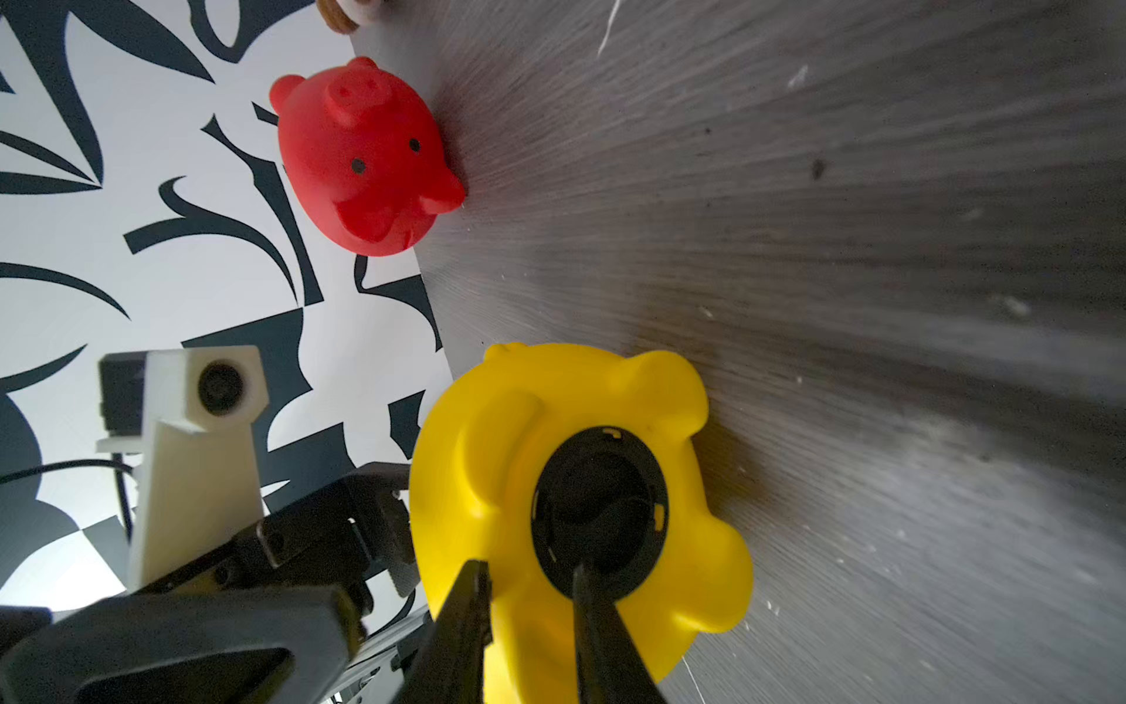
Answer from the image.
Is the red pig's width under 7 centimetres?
No.

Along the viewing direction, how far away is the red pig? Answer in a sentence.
The camera is 23.7 centimetres from the red pig.

